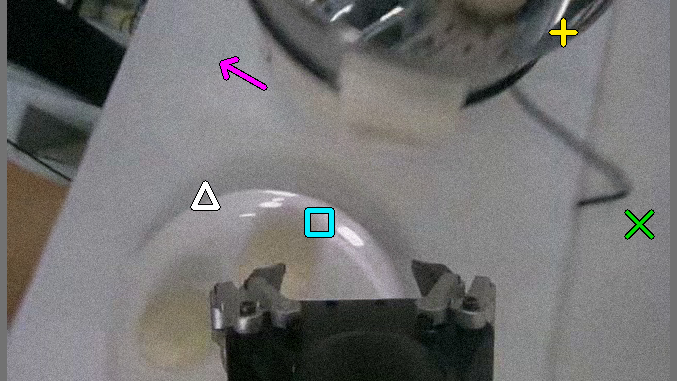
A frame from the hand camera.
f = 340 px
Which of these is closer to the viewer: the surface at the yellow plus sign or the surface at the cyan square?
surface at the yellow plus sign

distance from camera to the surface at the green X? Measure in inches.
17

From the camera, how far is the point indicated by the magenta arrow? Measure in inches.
16

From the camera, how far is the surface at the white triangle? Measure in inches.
15

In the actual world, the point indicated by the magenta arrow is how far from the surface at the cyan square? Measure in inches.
9

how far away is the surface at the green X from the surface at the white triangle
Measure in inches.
21

